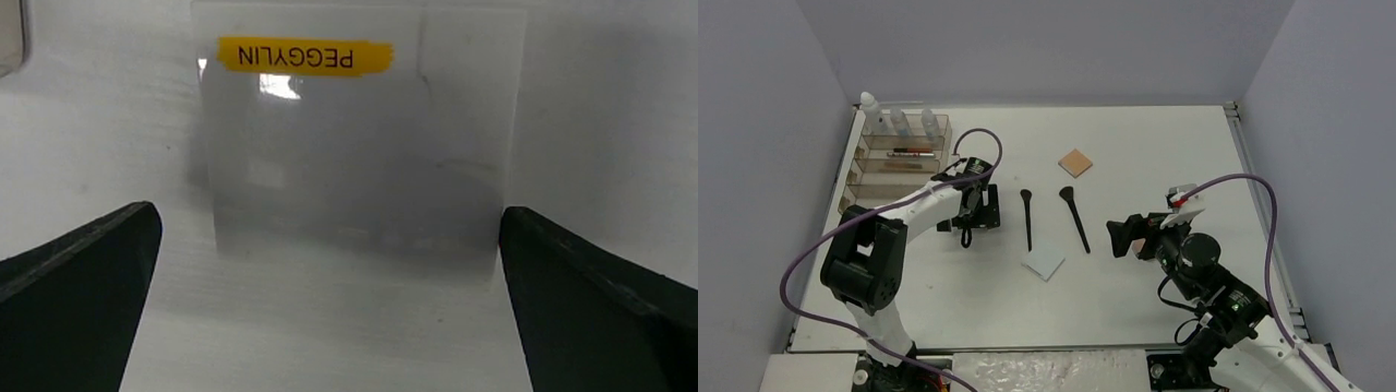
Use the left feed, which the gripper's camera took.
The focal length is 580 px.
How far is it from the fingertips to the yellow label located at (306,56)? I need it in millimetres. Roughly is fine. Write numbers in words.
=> forty-one millimetres
